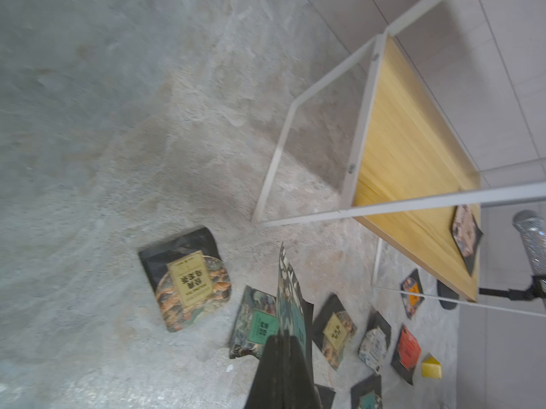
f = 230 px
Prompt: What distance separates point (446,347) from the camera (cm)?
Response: Point (446,347) sits about 55.3cm away.

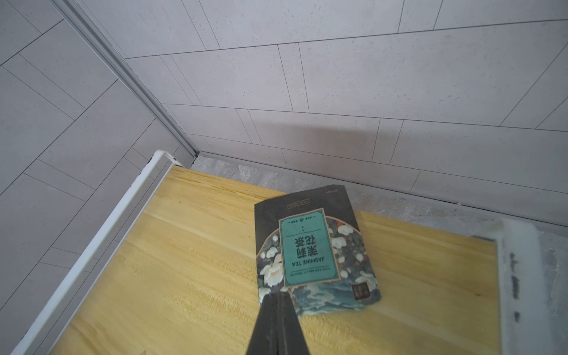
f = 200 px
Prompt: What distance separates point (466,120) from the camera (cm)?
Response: Point (466,120) sits about 30.4cm away.

